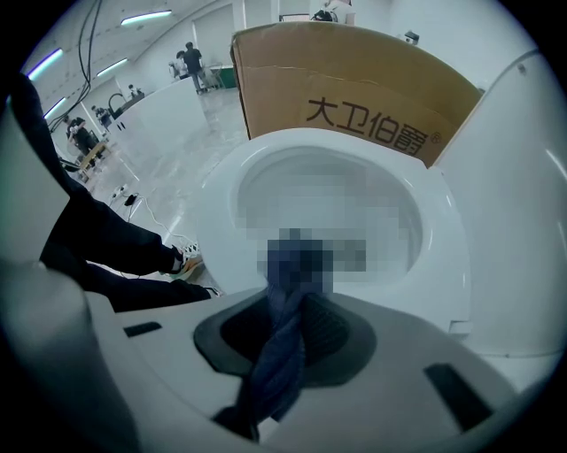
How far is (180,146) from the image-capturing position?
3.381 ft

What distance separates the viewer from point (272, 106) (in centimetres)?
34.0

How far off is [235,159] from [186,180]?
84.4cm

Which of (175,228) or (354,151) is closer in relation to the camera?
(354,151)

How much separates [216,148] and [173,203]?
1.910 ft

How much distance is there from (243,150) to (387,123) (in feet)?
1.249

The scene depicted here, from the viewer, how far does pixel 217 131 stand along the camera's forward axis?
1129 mm

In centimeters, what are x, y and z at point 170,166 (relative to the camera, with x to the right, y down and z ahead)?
(-99.7, -48.5, 87.3)

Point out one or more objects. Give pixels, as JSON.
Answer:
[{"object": "cloth", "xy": [282, 354]}, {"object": "seat", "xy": [443, 238]}]

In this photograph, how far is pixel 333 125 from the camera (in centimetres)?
33.0

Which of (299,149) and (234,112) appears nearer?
(299,149)

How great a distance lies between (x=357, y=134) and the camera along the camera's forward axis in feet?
1.064

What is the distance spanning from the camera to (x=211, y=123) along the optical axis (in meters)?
1.271

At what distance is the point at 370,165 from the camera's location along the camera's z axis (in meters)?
0.239

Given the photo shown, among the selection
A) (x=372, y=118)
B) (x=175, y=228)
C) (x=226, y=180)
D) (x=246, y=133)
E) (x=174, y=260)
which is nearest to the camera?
(x=226, y=180)

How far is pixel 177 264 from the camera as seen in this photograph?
0.413m

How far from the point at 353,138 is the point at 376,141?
0.451 feet

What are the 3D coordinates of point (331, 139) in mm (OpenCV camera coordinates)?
(97, -183, 254)
